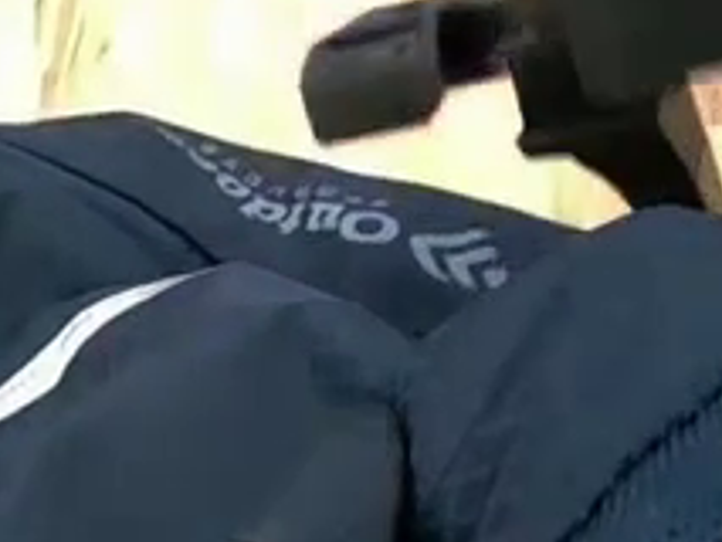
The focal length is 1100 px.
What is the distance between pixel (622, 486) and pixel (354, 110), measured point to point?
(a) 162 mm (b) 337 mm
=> (a)
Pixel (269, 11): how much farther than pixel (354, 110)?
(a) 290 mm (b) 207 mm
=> (a)
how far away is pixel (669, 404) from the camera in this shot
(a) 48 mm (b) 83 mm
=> (b)
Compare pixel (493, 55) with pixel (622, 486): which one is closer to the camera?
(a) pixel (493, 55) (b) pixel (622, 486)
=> (b)
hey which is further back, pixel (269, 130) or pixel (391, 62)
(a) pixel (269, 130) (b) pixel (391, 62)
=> (a)
